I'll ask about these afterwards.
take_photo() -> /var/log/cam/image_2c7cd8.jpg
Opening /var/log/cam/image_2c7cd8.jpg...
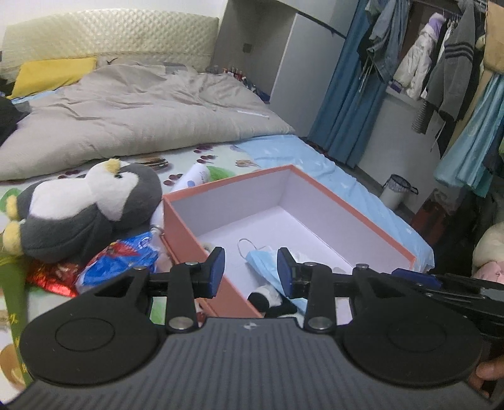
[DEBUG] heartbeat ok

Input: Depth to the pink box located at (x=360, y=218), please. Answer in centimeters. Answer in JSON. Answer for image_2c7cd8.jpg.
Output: {"answer_cm": 42.5}
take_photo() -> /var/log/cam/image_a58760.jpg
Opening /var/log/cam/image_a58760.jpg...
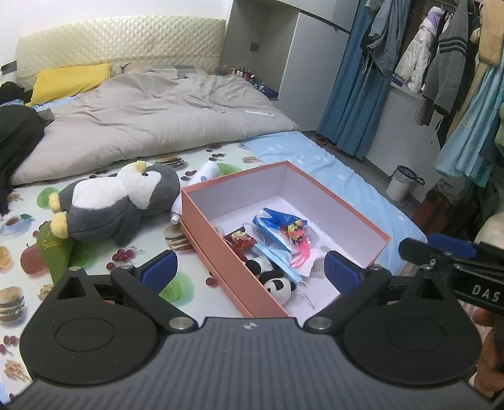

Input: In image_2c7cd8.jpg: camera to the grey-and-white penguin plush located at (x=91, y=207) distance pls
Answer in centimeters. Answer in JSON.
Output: {"answer_cm": 32.3}
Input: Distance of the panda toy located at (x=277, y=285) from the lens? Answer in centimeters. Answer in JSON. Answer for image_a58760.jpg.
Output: {"answer_cm": 38.6}
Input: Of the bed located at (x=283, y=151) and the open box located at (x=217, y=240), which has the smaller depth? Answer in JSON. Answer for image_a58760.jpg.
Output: {"answer": "open box"}
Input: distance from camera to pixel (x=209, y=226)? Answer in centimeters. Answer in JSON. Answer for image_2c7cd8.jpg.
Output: {"answer_cm": 45.7}
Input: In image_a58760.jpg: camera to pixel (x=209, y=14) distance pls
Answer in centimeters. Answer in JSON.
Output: {"answer_cm": 158.3}
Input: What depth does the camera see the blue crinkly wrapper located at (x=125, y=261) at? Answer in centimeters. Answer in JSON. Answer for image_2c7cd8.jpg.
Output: {"answer_cm": 30.8}
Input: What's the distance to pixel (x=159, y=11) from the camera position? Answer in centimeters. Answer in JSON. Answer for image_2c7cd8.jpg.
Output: {"answer_cm": 126.7}
